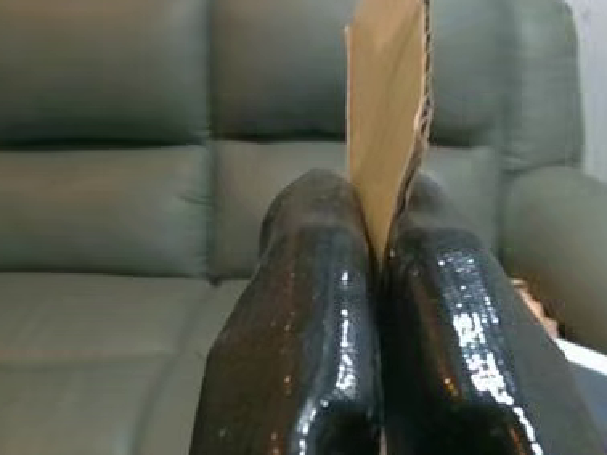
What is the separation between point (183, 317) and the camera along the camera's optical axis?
1007mm

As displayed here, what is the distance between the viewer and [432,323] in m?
0.06

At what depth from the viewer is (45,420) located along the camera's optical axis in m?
0.80

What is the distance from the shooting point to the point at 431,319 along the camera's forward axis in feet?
0.20

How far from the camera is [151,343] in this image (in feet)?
3.07

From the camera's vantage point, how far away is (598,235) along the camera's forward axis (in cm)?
92.5

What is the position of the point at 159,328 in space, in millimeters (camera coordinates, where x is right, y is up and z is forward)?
(-211, -147, 972)

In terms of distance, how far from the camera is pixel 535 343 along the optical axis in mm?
62

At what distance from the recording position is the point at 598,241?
917 millimetres

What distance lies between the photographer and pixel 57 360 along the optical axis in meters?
0.90
